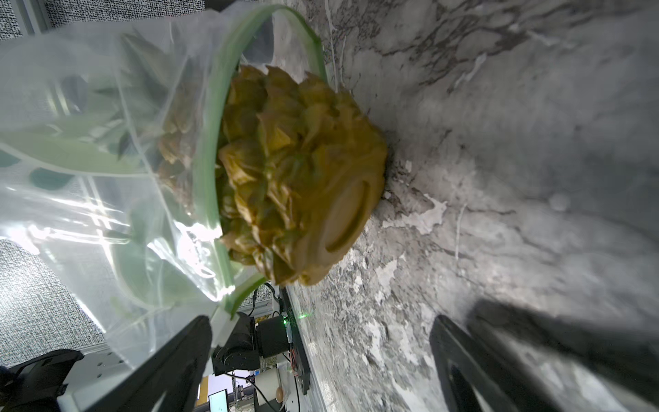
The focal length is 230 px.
Who is nearer to the camera, the point at (529, 356) or the point at (392, 138)? point at (529, 356)
depth check: the point at (592, 193) vs the point at (211, 213), which is farther point at (211, 213)
What's the range from the camera to the point at (482, 318) (cm)? Number only. 8.8
Where along the depth axis is the point at (404, 343), counting from the camera (cm)? Number only. 13.5
depth of the point at (513, 20)
Give it in cm. Number only. 7.0
